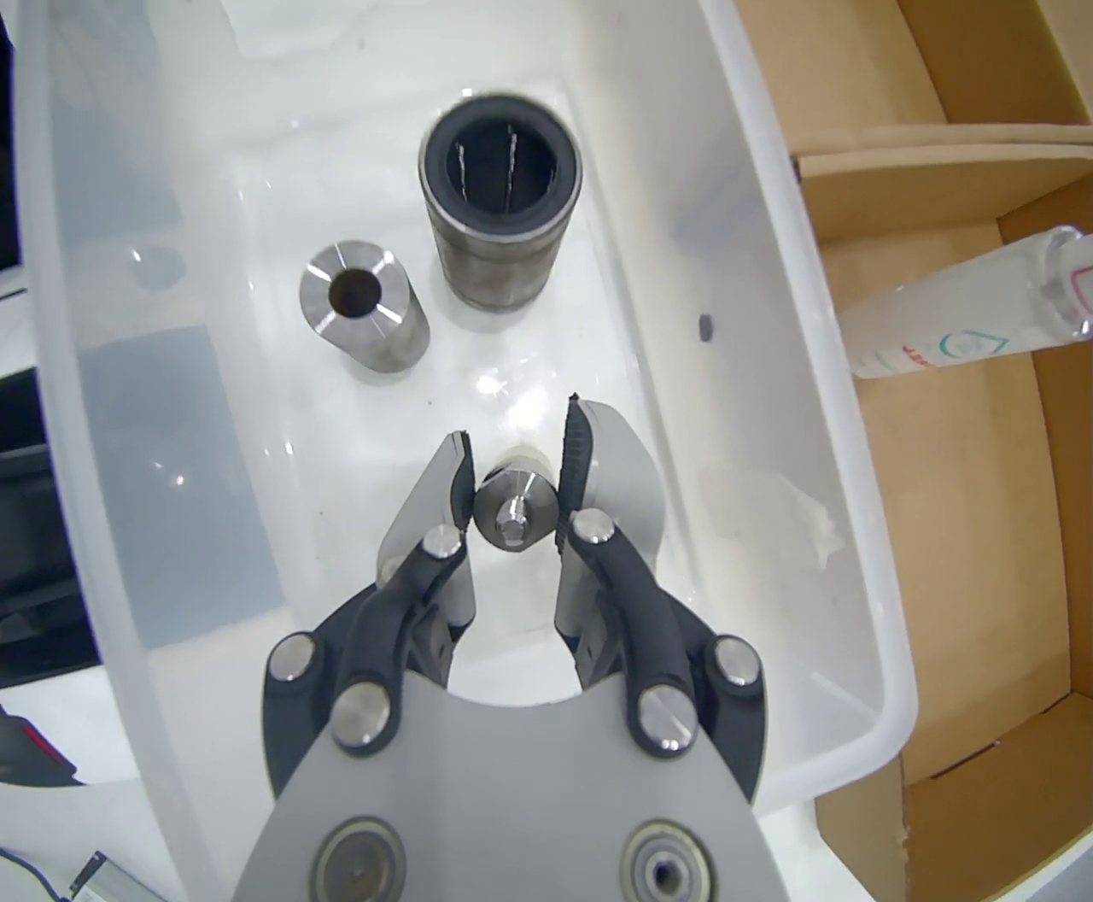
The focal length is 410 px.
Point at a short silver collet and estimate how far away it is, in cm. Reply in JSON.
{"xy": [363, 309], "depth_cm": 15.8}
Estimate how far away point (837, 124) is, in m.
0.21
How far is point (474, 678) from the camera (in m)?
0.20
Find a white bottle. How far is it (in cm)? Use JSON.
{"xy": [948, 339], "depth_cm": 14.7}
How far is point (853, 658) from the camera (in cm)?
11.5
